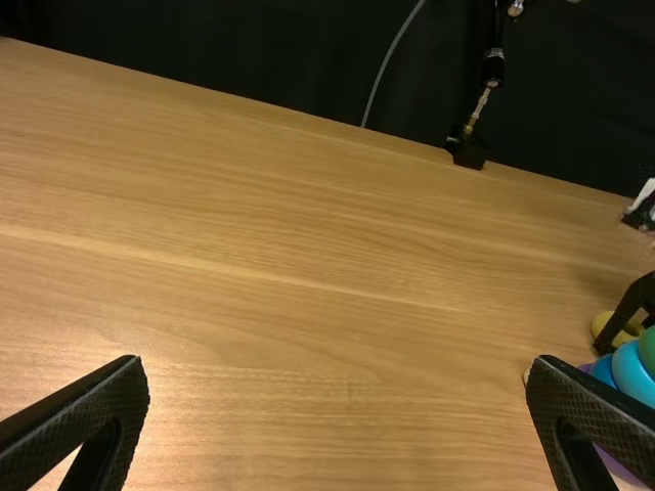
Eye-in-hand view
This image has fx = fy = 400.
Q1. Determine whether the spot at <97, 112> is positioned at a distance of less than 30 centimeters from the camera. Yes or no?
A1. no

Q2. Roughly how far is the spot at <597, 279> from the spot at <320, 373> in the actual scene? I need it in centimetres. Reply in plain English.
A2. My estimate is 36.0 centimeters.

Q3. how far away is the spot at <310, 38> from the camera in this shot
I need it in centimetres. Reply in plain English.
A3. 59.2 centimeters.

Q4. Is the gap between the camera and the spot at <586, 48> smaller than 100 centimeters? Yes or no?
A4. yes

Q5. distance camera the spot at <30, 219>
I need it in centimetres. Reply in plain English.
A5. Roughly 29.0 centimeters.

